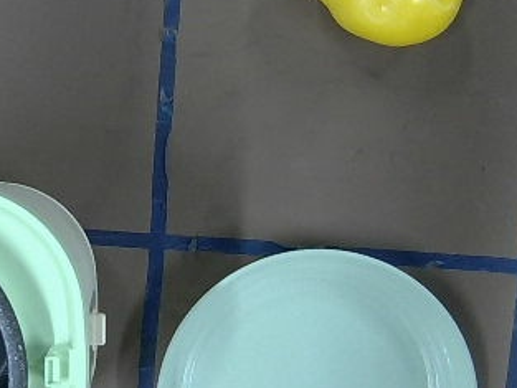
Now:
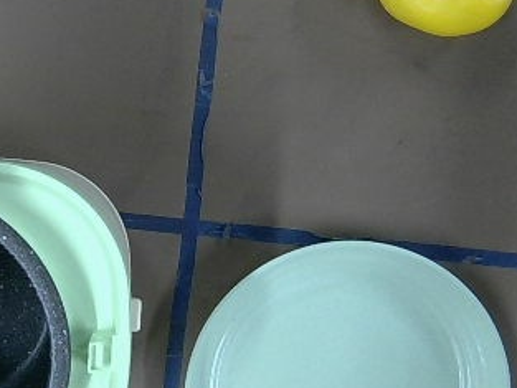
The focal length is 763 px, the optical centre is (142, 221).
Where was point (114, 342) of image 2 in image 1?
[72, 356]
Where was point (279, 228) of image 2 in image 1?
[245, 240]
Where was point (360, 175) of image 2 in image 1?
[322, 185]
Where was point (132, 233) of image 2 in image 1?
[100, 249]
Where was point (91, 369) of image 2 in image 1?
[49, 382]
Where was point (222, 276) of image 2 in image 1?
[190, 288]
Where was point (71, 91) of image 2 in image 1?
[36, 113]
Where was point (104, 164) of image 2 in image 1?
[71, 182]
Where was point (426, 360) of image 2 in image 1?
[394, 365]
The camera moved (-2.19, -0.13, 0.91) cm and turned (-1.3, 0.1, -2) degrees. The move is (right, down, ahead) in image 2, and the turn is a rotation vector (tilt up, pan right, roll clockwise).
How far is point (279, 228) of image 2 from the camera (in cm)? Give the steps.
Match in image 1: (245, 240)
Lens distortion: small
Without the rotation = (245, 240) rotated by (1.3, -0.1, 2) degrees = (243, 226)
Disparity in x = 243 − 279 = -36 px
Pixels from centre = 243 − 142 = 101 px
Depth = (focal length × move right − pixels from centre × move ahead) ÷ disparity = (763 × (-2.19) − 101 × 0.91) ÷ (-36) = (-1670.97 − 91.91) ÷ (-36) = -1762.88 ÷ (-36) = 49.0 cm
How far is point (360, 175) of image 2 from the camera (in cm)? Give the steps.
Match in image 1: (322, 185)
Lens distortion: small
Without the rotation = (322, 185) rotated by (1.3, -0.1, 2) degrees = (322, 174)
Disparity in x = 322 − 360 = -38 px
Pixels from centre = 322 − 142 = 180 px
Depth = (focal length × move right − pixels from centre × move ahead) ÷ disparity = (763 × (-2.19) − 180 × 0.91) ÷ (-38) = (-1670.97 − 163.8) ÷ (-38) = -1834.77 ÷ (-38) = 48.3 cm
